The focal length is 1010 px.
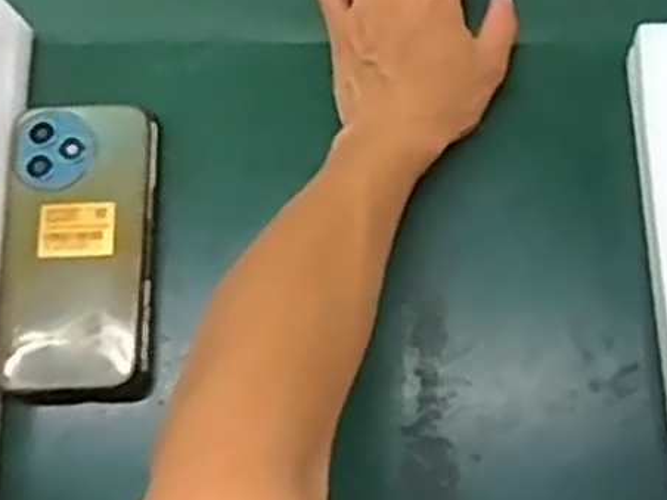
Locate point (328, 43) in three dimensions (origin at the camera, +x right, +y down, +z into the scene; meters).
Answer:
(-0.001, -0.120, 0.596)

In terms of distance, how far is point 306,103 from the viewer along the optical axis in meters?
0.599

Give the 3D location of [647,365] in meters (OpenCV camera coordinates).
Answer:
(0.171, 0.063, 0.530)

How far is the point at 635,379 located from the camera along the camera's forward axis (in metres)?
0.529

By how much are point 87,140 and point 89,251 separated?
0.066 meters

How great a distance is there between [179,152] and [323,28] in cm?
11.2

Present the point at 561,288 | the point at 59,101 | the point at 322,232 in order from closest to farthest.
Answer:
the point at 322,232, the point at 561,288, the point at 59,101

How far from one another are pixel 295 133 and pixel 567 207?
0.164 metres

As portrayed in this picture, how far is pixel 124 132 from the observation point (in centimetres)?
58.7

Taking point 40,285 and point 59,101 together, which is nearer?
point 40,285

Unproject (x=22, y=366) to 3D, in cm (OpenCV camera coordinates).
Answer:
(-15.8, 6.1, 54.2)

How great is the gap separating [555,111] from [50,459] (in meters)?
0.342

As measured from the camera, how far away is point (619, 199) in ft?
1.867

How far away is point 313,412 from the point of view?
38.3 cm

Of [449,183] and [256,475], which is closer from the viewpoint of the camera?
[256,475]

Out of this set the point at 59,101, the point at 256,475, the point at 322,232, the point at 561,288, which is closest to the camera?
the point at 256,475

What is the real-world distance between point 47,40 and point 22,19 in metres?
0.020

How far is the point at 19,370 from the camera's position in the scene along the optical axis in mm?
541

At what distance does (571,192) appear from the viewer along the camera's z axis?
57.3 centimetres

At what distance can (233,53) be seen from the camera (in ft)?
2.011

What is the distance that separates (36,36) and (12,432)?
237mm

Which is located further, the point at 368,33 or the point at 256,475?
the point at 368,33

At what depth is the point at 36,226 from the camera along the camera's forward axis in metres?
0.571
